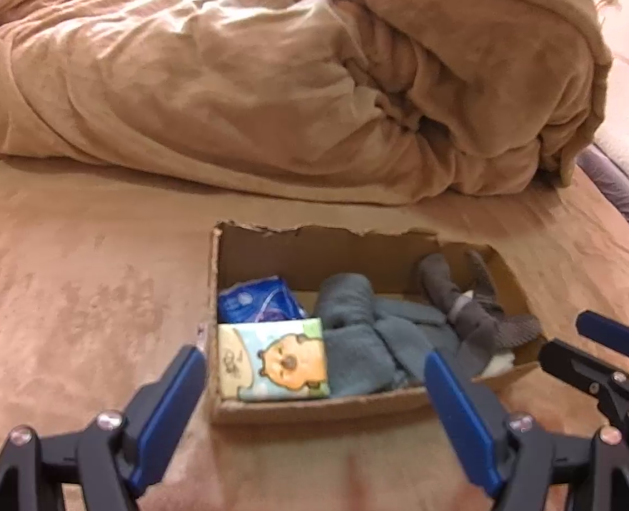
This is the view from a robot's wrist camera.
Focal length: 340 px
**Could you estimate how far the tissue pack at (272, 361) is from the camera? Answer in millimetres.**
About 187 mm

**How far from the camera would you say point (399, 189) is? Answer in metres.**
About 0.423 m

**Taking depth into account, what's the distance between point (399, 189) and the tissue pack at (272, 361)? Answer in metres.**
About 0.308 m

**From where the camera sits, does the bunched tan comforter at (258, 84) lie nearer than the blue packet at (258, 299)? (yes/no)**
No

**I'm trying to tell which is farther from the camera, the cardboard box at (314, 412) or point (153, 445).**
The cardboard box at (314, 412)

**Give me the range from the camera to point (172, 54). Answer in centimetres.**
About 29.7 cm

